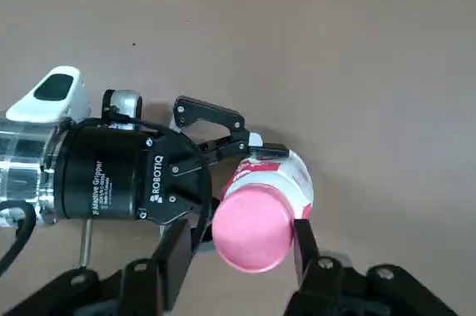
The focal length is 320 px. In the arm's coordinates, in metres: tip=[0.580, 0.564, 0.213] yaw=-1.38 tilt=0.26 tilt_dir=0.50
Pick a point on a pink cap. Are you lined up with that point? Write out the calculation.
Pink cap: pixel (253, 220)
Spot straight below the gripper: (243, 228)
Gap right in the image ≈ 0.005 m
Gap up in the image ≈ 0.004 m
Image right, in the arm's axes = (cos(yaw), sin(yaw)) = (cos(-1.38), sin(-1.38)) = (0.190, -0.982)
Image up, in the arm's axes = (-sin(yaw), cos(yaw)) = (0.982, 0.190)
Move = gap right × image right + gap up × image up = 0.005 × (0.190, -0.982) + 0.004 × (0.982, 0.190) = (0.005, -0.004) m
Target = tip + move = (0.580, 0.564) + (0.005, -0.004) = (0.585, 0.560) m
Distance to move = √(0.005² + (-0.004)²) = 0.006 m
Lined up (within 0.02 m)? 0.006 < 0.02, so yes
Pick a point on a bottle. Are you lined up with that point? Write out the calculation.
Bottle: pixel (268, 193)
Spot straight below the gripper: (243, 228)
Gap right in the image ≈ 0.012 m
Gap up in the image ≈ 0.017 m
Image right, in the arm's axes = (cos(yaw), sin(yaw)) = (cos(-1.38), sin(-1.38)) = (0.190, -0.982)
Image up, in the arm's axes = (-sin(yaw), cos(yaw)) = (0.982, 0.190)
Move = gap right × image right + gap up × image up = 0.012 × (0.190, -0.982) + 0.017 × (0.982, 0.190) = (0.019, -0.009) m
Target = tip + move = (0.580, 0.564) + (0.019, -0.009) = (0.599, 0.555) m
Distance to move = √(0.019² + (-0.009)²) = 0.021 m
Lined up (within 0.02 m)? 0.021 ≥ 0.02, so no
